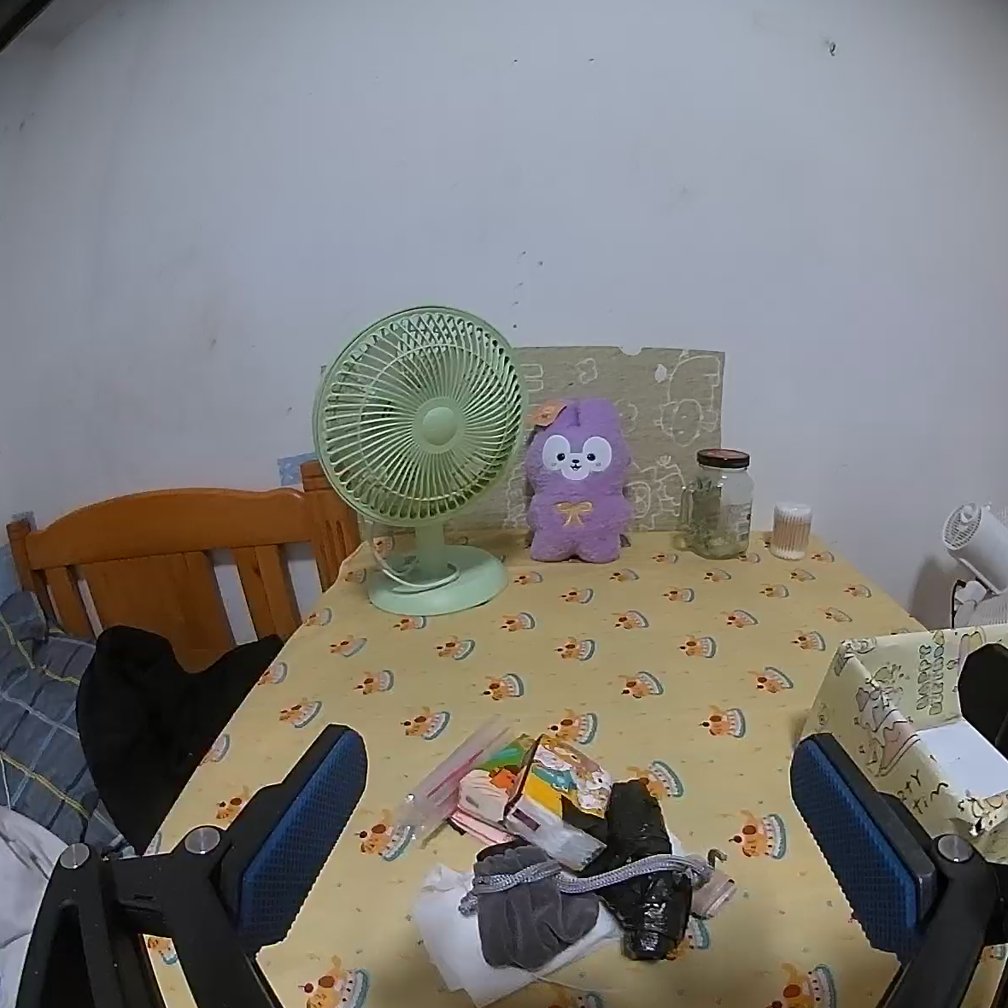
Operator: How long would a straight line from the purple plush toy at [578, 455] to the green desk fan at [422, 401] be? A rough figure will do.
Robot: approx 27 cm
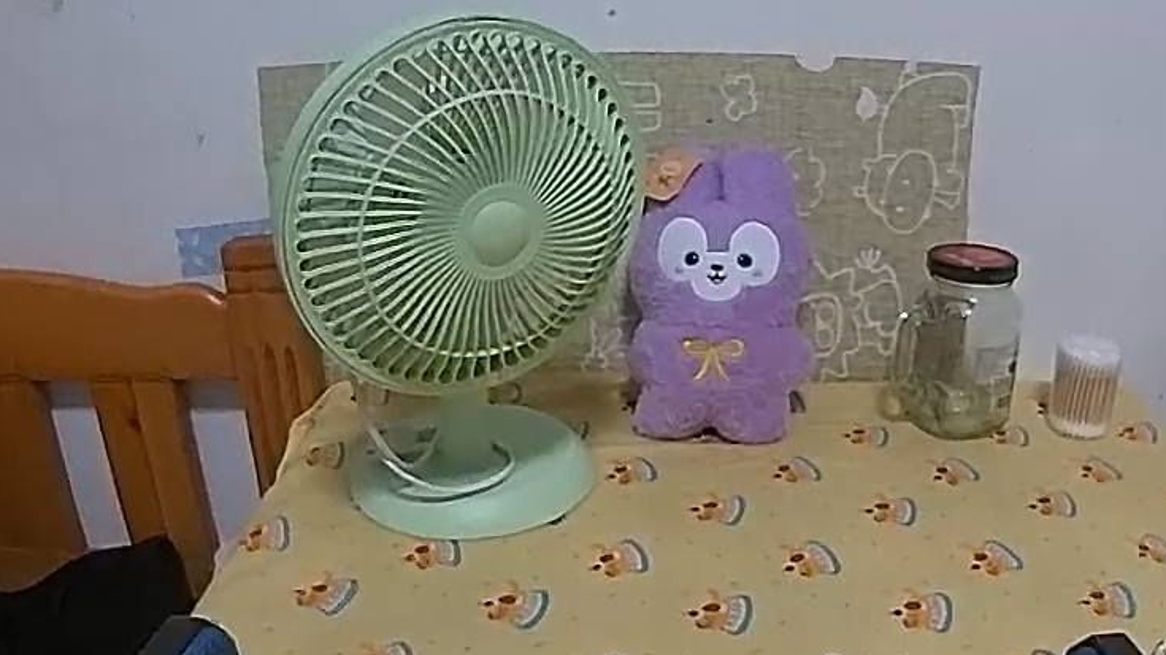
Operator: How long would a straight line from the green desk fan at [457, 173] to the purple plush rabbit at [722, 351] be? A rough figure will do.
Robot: approx 29 cm
